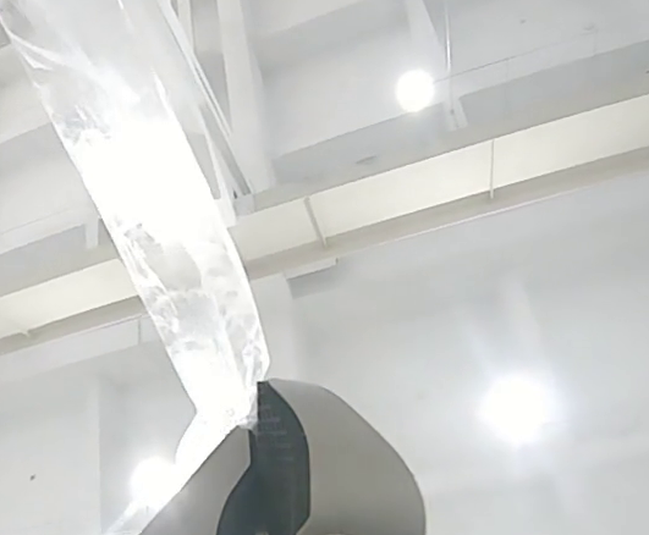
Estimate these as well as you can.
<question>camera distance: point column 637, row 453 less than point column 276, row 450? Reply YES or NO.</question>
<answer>NO</answer>
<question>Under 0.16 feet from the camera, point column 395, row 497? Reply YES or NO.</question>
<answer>NO</answer>
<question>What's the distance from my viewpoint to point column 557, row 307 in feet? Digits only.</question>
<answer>11.1</answer>
